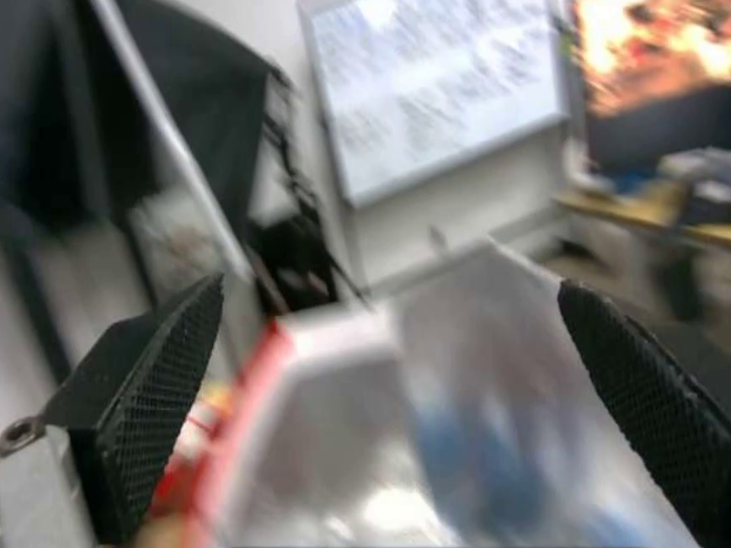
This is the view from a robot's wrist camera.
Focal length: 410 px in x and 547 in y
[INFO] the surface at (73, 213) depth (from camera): 83 centimetres
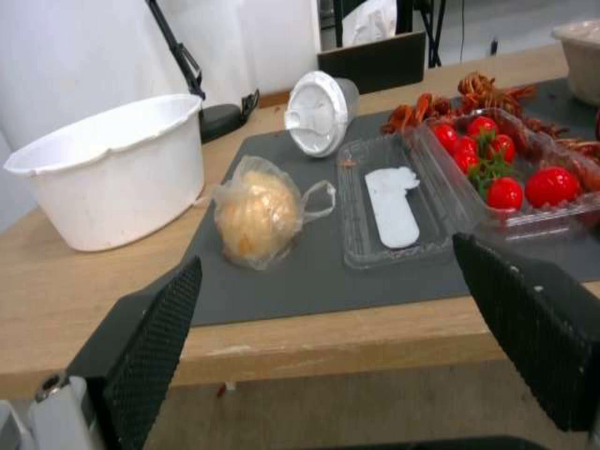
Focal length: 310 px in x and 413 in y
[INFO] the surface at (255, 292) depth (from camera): 27 centimetres
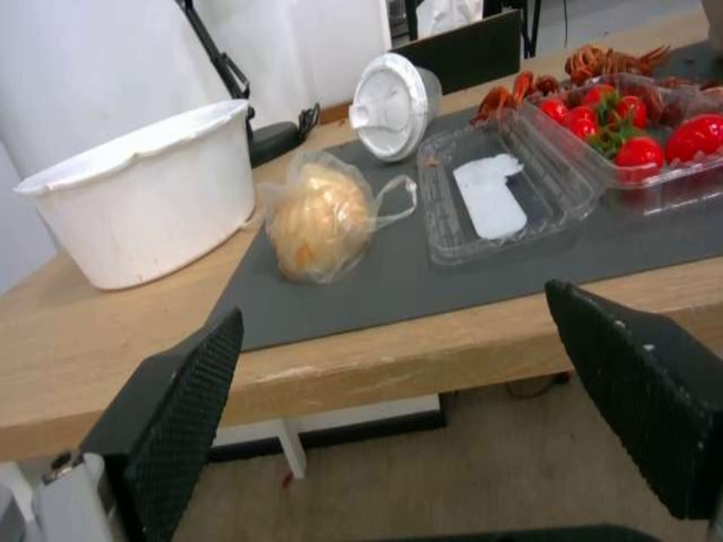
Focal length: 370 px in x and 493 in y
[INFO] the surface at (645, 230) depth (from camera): 22 centimetres
